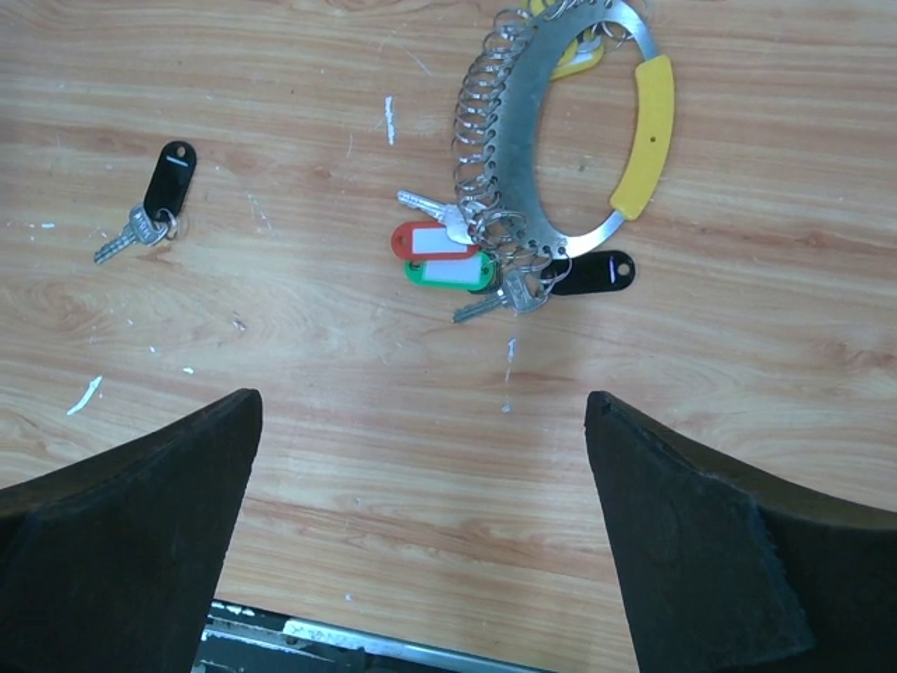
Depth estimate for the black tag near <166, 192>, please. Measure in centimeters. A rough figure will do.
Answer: Somewhere near 32 centimeters.
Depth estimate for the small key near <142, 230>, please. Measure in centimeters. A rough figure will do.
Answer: Somewhere near 32 centimeters.
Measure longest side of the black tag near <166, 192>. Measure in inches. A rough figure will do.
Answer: Looks like 2 inches.
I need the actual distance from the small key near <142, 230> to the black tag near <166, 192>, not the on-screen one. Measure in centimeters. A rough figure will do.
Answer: I get 3 centimeters.
